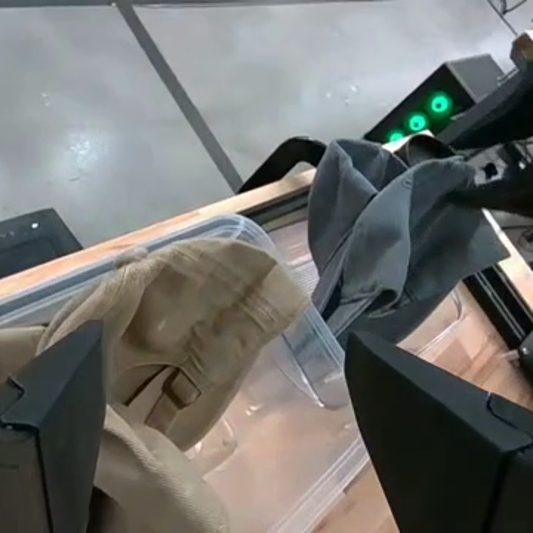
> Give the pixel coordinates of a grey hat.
385,222
